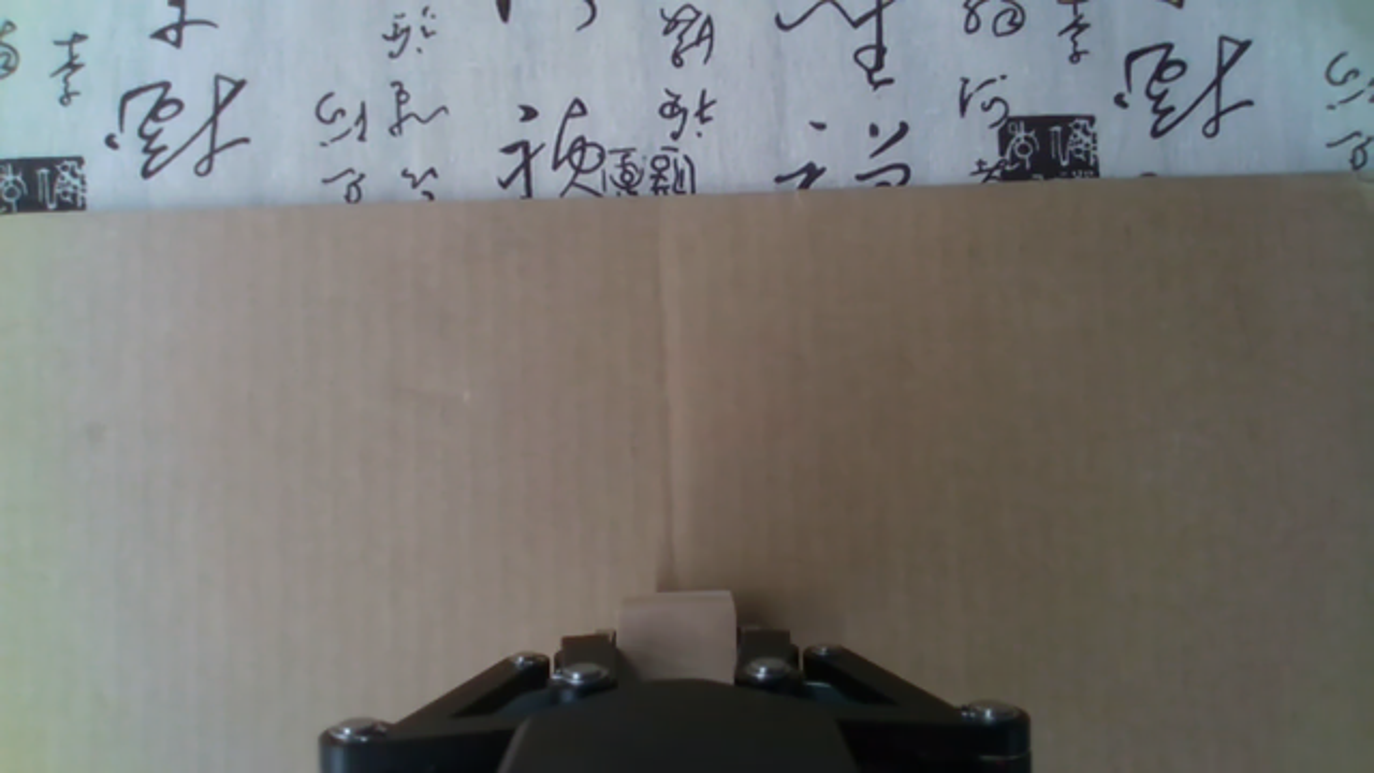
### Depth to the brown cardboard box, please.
285 millimetres.

